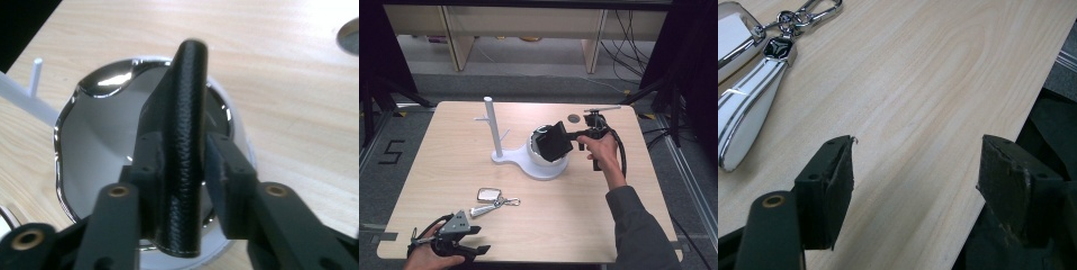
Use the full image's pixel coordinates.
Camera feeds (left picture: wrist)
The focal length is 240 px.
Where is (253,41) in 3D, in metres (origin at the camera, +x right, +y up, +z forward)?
(0.082, 0.106, 0.281)

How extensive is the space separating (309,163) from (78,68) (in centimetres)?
34.0

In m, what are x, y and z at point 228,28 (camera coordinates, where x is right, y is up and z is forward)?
(0.059, 0.129, 0.302)

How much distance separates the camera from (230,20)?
30.7 centimetres

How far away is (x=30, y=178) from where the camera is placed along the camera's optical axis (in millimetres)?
305

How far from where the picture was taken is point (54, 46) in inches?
16.95

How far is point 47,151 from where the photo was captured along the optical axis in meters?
0.316

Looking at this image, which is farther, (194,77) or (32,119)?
(32,119)

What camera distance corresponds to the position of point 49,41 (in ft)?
1.465

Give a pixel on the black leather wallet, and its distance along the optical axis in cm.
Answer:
(180, 152), 9.6 cm

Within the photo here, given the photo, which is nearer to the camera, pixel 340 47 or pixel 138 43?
pixel 340 47

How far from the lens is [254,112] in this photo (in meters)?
0.243

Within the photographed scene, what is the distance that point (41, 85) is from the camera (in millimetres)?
389

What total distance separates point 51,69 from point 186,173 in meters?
0.397

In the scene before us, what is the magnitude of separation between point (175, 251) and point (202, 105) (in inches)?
2.32

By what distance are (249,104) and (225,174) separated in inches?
7.12

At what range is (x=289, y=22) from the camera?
10.86 inches

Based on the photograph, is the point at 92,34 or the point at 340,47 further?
the point at 92,34
